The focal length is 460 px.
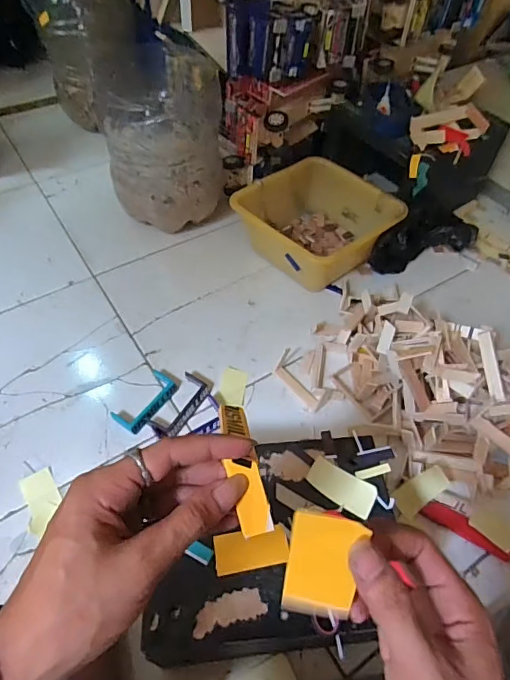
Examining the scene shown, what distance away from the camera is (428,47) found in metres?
1.071

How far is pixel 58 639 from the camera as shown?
207 millimetres

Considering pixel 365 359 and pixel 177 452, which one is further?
pixel 365 359

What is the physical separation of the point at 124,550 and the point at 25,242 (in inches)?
36.12

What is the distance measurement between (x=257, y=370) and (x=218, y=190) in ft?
1.420

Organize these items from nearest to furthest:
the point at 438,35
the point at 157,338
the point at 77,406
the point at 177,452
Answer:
the point at 177,452 → the point at 77,406 → the point at 157,338 → the point at 438,35

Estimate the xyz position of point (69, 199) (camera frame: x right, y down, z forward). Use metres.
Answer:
(-0.437, -0.331, 1.078)

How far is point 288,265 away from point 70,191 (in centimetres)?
58.8

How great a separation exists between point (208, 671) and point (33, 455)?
38.7 centimetres

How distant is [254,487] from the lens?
0.271 meters

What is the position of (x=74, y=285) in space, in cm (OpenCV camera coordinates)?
(-35.8, -10.7, 91.1)

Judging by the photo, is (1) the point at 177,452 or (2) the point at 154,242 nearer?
(1) the point at 177,452

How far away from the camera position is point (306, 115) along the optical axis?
3.299 feet

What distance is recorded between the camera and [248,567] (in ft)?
1.564

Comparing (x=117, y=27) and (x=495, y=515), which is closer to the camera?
(x=495, y=515)

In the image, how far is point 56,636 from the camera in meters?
0.207

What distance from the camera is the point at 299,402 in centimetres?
75.3

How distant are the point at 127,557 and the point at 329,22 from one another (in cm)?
96.9

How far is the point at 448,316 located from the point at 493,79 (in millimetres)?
573

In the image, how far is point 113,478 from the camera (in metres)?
0.240

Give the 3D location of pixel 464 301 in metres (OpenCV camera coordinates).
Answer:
(0.406, -0.074, 0.890)

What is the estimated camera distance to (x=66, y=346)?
0.825 metres

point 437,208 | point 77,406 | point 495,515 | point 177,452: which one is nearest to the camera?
point 177,452
